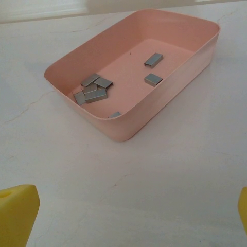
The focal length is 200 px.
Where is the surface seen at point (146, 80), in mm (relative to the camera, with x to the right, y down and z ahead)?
(29, -52, 245)

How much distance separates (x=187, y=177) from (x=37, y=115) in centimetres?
19.2

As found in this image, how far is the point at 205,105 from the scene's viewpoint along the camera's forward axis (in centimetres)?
20.8

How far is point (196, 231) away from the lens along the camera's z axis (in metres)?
0.14

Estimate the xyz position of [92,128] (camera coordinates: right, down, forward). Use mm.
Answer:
(-34, 5, 223)

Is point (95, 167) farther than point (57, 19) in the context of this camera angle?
No

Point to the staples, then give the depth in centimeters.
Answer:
[93,89], 25.7 centimeters

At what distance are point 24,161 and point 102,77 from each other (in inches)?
5.54

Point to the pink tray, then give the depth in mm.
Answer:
(126, 129), 184 mm

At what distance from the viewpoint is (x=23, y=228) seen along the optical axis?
0.09 m

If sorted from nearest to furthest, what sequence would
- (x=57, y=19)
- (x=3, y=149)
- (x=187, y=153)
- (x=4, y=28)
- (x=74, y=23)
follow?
1. (x=187, y=153)
2. (x=3, y=149)
3. (x=74, y=23)
4. (x=57, y=19)
5. (x=4, y=28)

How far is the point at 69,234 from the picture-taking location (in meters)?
0.16

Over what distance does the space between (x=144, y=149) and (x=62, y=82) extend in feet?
0.45

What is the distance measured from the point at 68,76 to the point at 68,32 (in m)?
0.18

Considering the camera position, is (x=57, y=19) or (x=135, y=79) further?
(x=57, y=19)

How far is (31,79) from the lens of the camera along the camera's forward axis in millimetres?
313

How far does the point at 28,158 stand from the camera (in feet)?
0.71

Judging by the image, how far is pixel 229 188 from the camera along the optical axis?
5.97 inches

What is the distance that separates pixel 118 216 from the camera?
158mm
